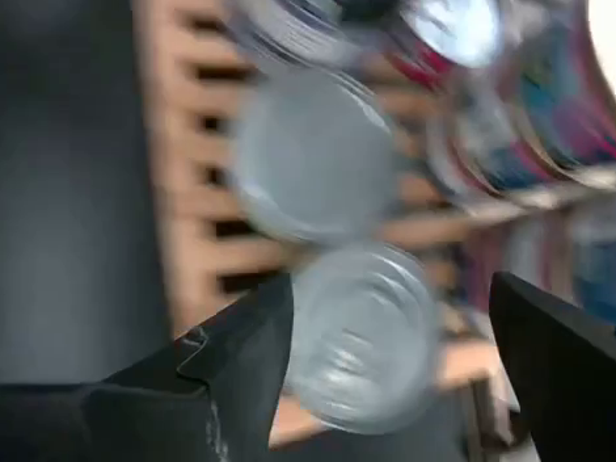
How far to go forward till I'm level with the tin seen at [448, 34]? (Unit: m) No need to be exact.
0.17
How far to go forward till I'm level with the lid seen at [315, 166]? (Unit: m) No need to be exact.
0.10
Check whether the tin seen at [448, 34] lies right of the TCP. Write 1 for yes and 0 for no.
1
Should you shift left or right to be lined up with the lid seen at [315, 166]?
left
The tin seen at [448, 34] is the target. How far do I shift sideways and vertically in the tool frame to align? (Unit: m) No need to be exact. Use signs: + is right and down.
0.04, -0.07
